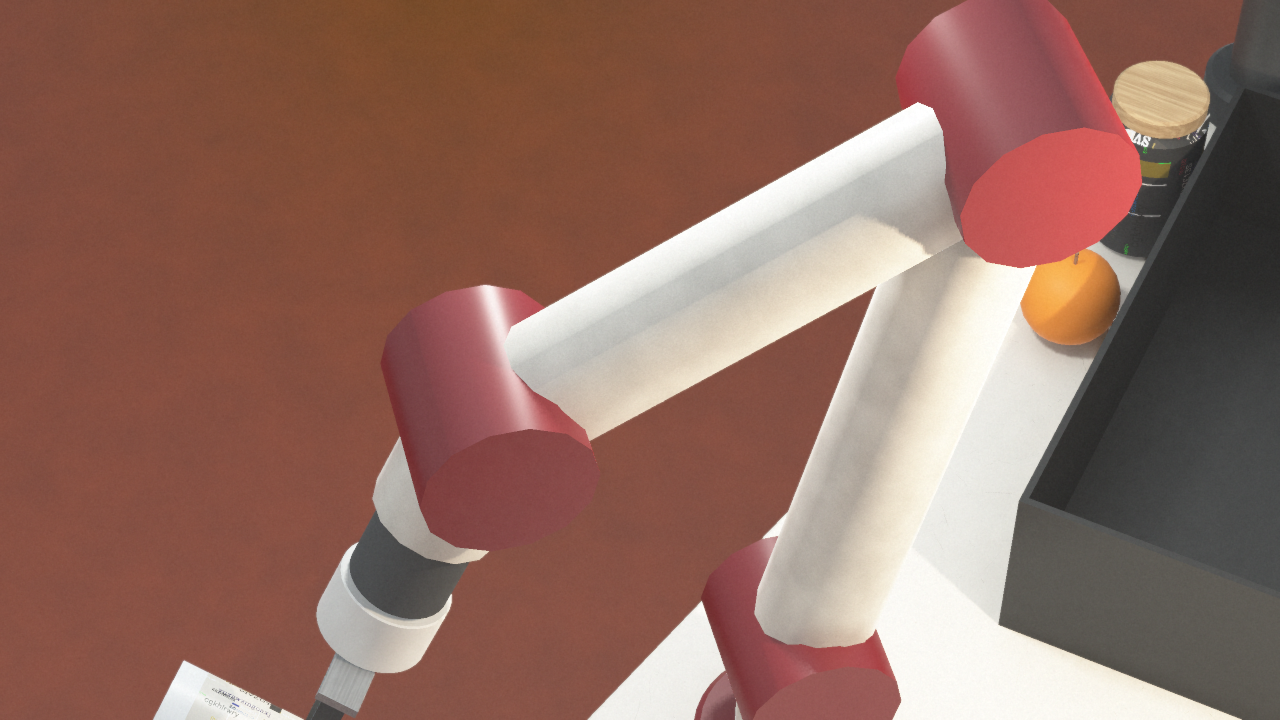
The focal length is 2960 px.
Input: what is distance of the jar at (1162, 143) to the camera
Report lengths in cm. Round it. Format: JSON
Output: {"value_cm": 193}
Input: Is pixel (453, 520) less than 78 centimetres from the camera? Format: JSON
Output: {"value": false}
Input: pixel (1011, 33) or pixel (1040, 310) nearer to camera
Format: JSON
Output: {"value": "pixel (1011, 33)"}
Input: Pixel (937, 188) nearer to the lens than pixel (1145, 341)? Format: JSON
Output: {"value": true}
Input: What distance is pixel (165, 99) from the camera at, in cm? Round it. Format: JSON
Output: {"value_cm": 310}
